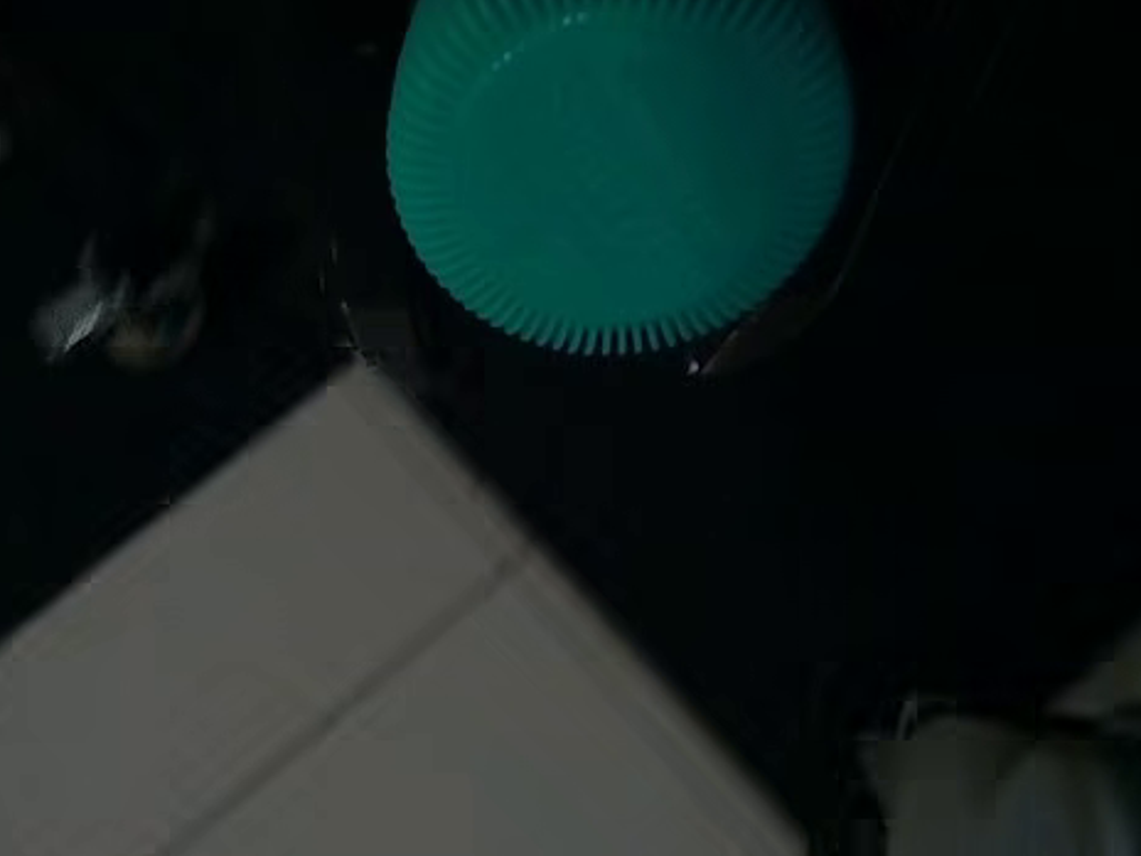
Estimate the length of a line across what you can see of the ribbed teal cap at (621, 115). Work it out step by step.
Actual size ~ 3.3 cm
Endpoints: (389, 115), (854, 115)
Size in the image = 854 - 389 = 465 px
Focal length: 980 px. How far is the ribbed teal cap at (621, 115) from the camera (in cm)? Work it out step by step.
Distance from the camera = focal length * actual size / size in the image = 980 * 3.3 / 465 = 7.0 cm
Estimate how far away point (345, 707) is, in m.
0.64
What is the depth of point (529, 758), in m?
0.61
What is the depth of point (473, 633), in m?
0.65
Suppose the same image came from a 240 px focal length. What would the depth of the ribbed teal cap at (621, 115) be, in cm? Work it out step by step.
Distance from the camera = focal length * actual size / size in the image = 240 * 3.3 / 465 = 1.7 cm
